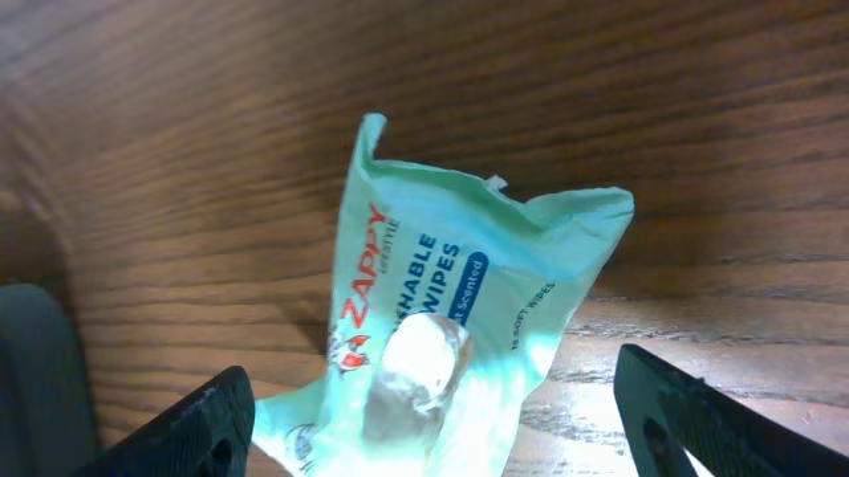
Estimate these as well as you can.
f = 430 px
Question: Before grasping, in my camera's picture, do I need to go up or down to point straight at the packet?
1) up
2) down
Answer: 1

